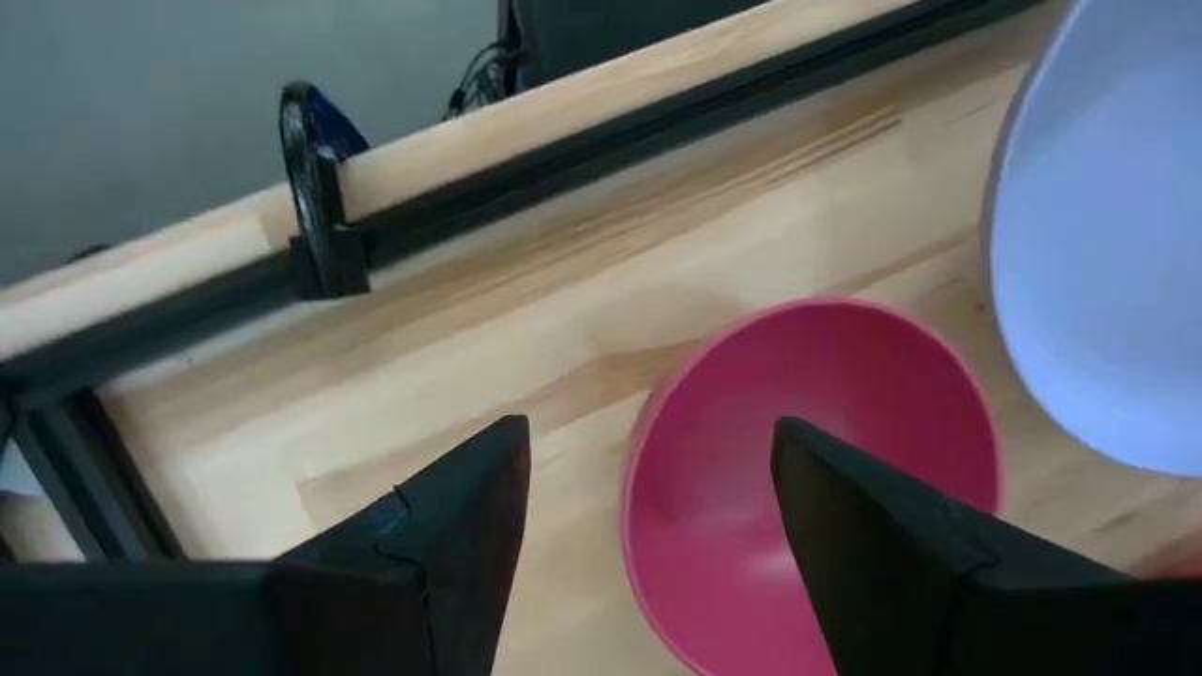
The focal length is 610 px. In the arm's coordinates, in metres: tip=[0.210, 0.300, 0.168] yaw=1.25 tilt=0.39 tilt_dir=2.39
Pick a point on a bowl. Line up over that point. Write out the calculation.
Bowl: pixel (729, 472)
Spot straight below the gripper: (566, 385)
Error right in the picture: about 0.075 m
Error up in the picture: about -0.041 m
Picture right, in the arm's axes = (cos(yaw), sin(yaw)) = (cos(1.25), sin(1.25)) = (0.315, 0.949)
Picture up, in the arm's axes = (-sin(yaw), cos(yaw)) = (-0.949, 0.315)
Move = error right * picture right + error up * picture up = 0.075 * (0.315, 0.949) + (-0.041) * (-0.949, 0.315) = (0.063, 0.058) m
Goal = tip + move = (0.210, 0.300) + (0.063, 0.058) = (0.273, 0.358) m
Length of the move = sqrt(0.063^2 + 0.058^2) = 0.086 m
Lined up already (within 0.02 m)? 0.086 >= 0.02, so no
